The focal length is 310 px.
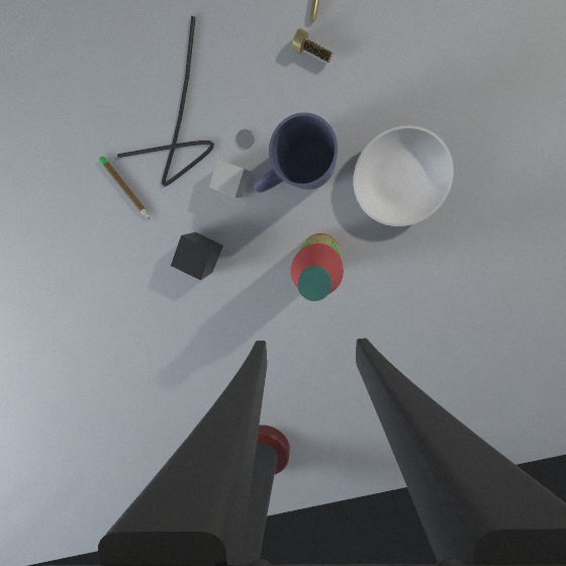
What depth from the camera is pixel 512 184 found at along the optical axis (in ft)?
1.28

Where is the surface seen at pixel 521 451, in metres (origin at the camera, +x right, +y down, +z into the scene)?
(0.365, 0.258, 0.480)

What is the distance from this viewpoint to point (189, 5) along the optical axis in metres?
0.39

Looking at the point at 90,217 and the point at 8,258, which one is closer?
the point at 90,217

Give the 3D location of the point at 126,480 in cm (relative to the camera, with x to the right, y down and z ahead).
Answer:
(-30.8, 38.9, 61.6)

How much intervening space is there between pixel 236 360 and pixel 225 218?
227 millimetres

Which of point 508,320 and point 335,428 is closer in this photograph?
point 508,320

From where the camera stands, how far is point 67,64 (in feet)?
1.42

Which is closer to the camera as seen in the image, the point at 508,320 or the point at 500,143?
the point at 500,143

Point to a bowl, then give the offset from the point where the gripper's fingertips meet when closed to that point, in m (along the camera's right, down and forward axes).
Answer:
(403, 176), offset (0.140, -0.175, 0.230)

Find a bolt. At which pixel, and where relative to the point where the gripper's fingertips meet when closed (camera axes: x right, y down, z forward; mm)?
(309, 45), offset (16, -319, 198)

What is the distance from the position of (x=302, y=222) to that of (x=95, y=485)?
2.192 feet

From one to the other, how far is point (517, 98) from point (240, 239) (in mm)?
383

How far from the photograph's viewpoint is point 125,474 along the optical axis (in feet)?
2.01

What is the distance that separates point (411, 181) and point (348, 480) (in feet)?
1.62

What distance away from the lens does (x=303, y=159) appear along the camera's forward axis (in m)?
0.41

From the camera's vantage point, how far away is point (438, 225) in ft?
1.36

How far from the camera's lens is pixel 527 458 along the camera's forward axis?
18.96 inches

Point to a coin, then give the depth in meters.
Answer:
(245, 138), 0.421 meters

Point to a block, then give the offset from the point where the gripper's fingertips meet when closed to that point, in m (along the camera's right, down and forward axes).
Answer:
[229, 179], offset (-0.084, -0.171, 0.230)

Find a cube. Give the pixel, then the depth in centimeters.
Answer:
[196,255], 42.5 centimeters

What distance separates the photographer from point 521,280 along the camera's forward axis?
16.45 inches

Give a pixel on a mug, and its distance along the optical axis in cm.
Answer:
[300, 153], 41.3 cm
